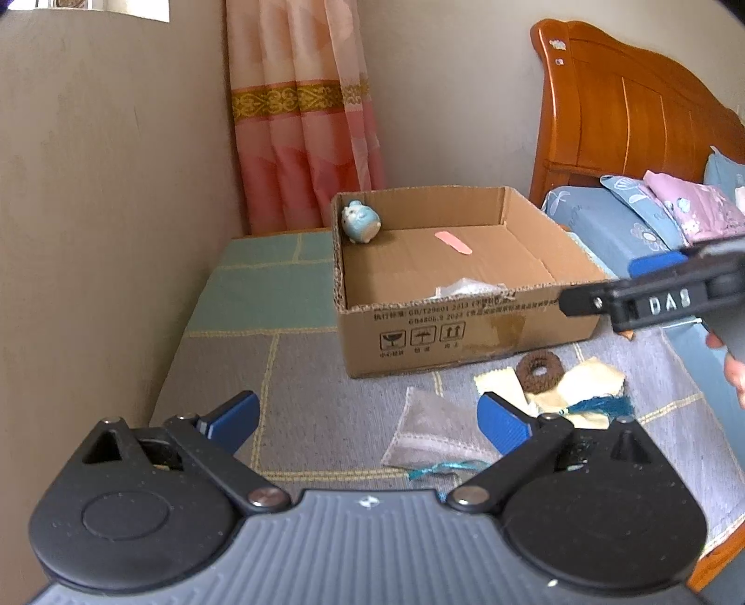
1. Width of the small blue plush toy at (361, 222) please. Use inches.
Approximately 2.2 in.
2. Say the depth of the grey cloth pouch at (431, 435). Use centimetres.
23.5 cm, roughly.
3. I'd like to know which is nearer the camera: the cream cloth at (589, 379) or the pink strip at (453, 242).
The cream cloth sits closer.
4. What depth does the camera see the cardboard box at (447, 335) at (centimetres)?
Approximately 27.4 cm.
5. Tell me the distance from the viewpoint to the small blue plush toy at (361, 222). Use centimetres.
I'd estimate 41.7 cm.
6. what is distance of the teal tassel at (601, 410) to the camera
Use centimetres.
23.8 cm.
